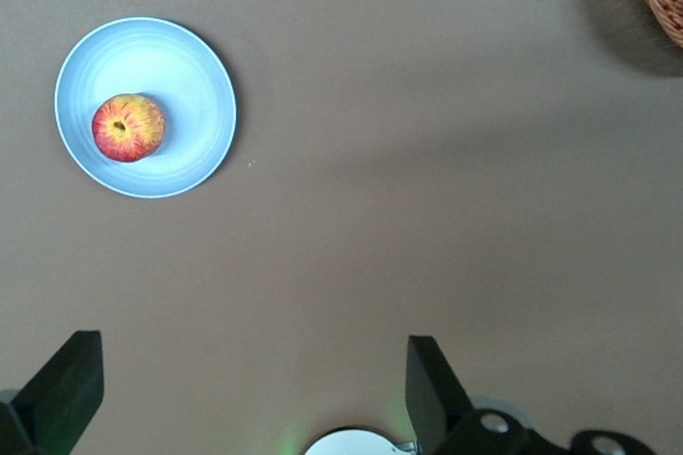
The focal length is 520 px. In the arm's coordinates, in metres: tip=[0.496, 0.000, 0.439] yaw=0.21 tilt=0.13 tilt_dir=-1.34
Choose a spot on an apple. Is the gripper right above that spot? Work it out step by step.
Apple: pixel (128, 124)
Where the gripper would land: (278, 141)
Offset right in the image ≈ -0.151 m
Offset up in the image ≈ 0.032 m
Image right, in the arm's axes = (cos(yaw), sin(yaw)) = (cos(0.21), sin(0.21)) = (0.978, 0.208)
Image up, in the arm's axes = (-sin(yaw), cos(yaw)) = (-0.208, 0.978)
Move = offset right × image right + offset up × image up = -0.151 × (0.978, 0.208) + 0.032 × (-0.208, 0.978) = (-0.154, 0.000) m
New position = tip + move = (0.496, 0.000) + (-0.154, 0.000) = (0.342, 0.000) m
Length of the move = √((-0.154)² + 0.000²) = 0.154 m
Lined up (within 0.02 m)? 0.154 ≥ 0.02, so no
